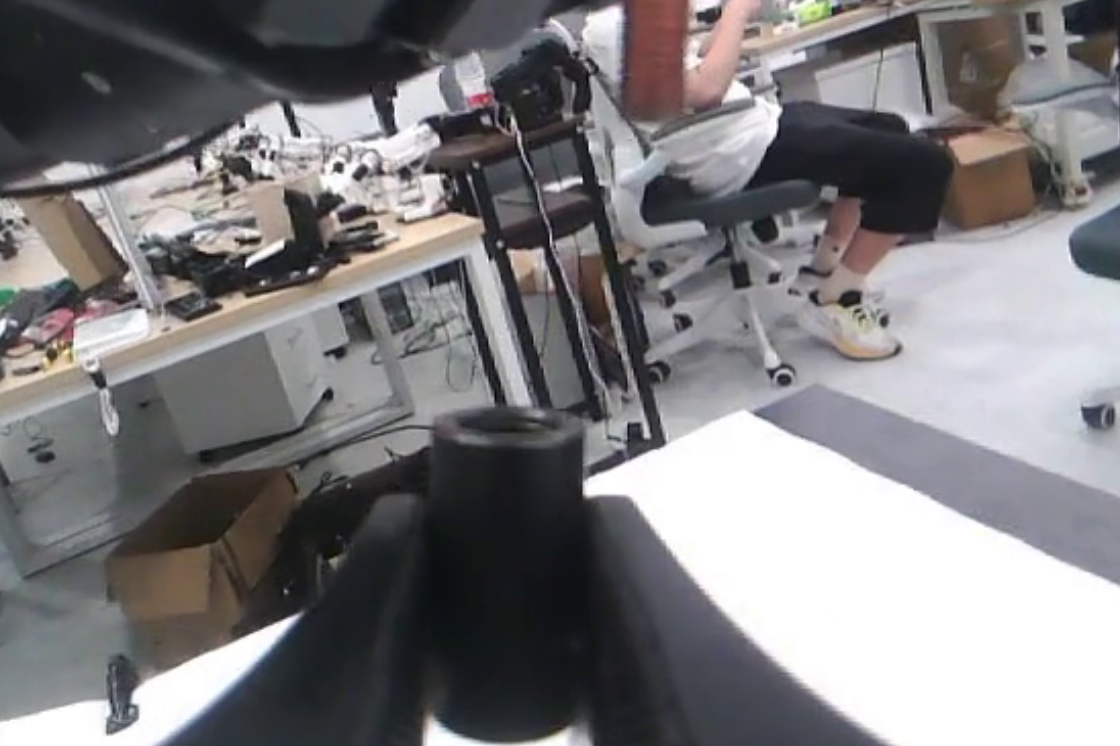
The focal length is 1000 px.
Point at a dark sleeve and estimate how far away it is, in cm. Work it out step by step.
Pixel: (507, 610)
Endpoints: (507, 407), (507, 742)
Size in the image = 742 - 407 = 335 px
Actual size ~ 3.4 cm
Distance from the camera = focal length * actual size / size in the image = 1000 * 3.4 / 335 = 10.1 cm
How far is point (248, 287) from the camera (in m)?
1.785
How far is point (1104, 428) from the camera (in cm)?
191.9
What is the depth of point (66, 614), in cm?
229.9
